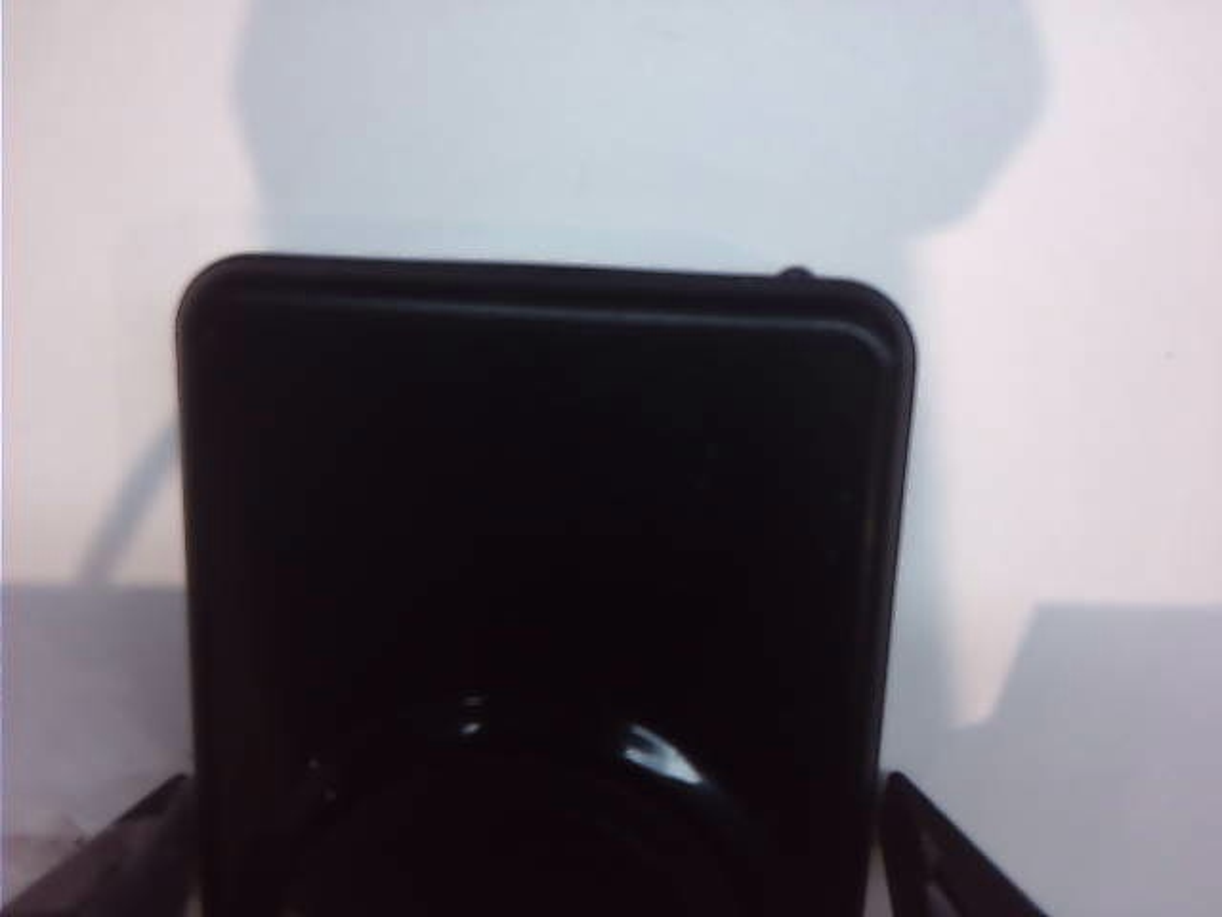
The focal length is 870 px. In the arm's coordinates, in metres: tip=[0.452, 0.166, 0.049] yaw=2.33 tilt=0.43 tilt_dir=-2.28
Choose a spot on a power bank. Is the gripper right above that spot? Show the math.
Power bank: pixel (547, 574)
Where the gripper would land: (540, 793)
Error right in the picture ≈ 0.002 m
Error up in the picture ≈ 0.027 m
Picture right, in the arm's axes = (cos(yaw), sin(yaw)) = (cos(2.33), sin(2.33)) = (-0.688, 0.725)
Picture up, in the arm's axes = (-sin(yaw), cos(yaw)) = (-0.725, -0.688)
Move = error right × picture right + error up × picture up = 0.002 × (-0.688, 0.725) + 0.027 × (-0.725, -0.688) = (-0.021, -0.017) m
Target = tip + move = (0.452, 0.166) + (-0.021, -0.017) = (0.431, 0.149) m
Distance to move = √((-0.021)² + (-0.017)²) = 0.027 m
Lined up (within 0.02 m)? 0.027 ≥ 0.02, so no
